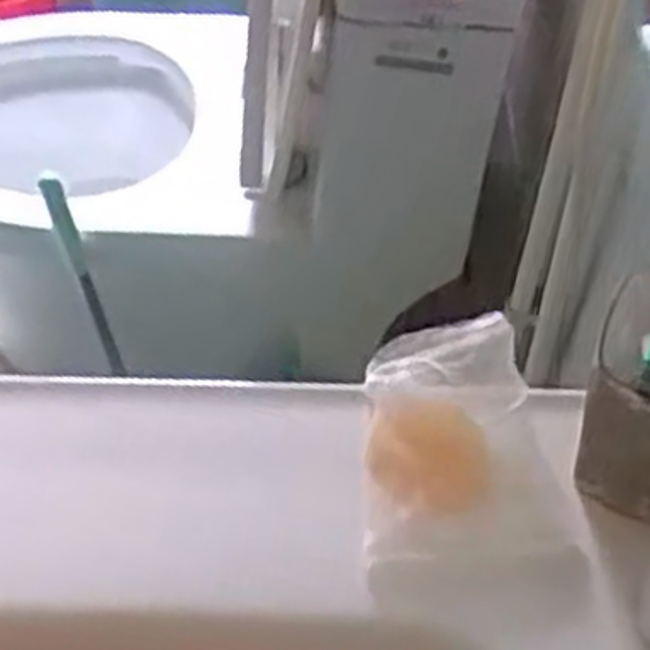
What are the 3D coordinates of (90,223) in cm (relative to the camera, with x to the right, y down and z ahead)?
(-24.2, -10.5, 120.2)

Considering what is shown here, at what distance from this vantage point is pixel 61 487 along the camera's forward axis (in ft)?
1.833

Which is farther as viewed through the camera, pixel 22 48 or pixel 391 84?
pixel 22 48

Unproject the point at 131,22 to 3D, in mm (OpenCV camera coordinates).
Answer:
(-229, -356, 1360)

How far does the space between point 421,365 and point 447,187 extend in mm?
582

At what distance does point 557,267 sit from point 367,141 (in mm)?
217

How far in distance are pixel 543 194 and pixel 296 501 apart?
1.989 ft

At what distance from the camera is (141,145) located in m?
1.377

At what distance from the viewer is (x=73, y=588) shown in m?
0.543

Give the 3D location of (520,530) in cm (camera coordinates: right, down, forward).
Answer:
(8.7, 9.1, 53.5)

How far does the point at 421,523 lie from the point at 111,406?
162mm

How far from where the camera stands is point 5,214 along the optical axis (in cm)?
117.7

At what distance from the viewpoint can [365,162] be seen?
3.722 feet

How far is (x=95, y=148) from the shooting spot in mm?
1384

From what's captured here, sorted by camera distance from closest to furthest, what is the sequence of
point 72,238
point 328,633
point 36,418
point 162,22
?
1. point 328,633
2. point 36,418
3. point 72,238
4. point 162,22

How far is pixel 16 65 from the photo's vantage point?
1391 millimetres

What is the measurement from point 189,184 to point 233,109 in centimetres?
14.8

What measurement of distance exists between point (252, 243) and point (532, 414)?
65.5 cm

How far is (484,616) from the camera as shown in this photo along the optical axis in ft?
1.724

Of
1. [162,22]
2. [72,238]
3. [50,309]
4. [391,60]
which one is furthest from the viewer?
[50,309]

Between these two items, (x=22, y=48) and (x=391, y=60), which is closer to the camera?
(x=391, y=60)

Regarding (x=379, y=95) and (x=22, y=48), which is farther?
(x=22, y=48)

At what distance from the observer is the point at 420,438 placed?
55.7cm
